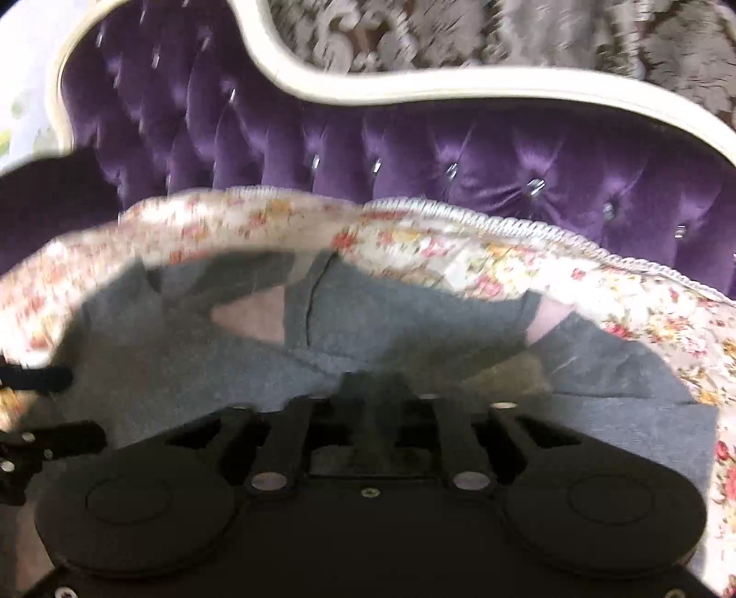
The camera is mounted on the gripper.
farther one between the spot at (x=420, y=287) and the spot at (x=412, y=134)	The spot at (x=412, y=134).
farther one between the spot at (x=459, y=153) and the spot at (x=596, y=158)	The spot at (x=459, y=153).
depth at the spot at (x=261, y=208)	0.366 meters.
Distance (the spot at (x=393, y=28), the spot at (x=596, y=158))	0.315 meters.
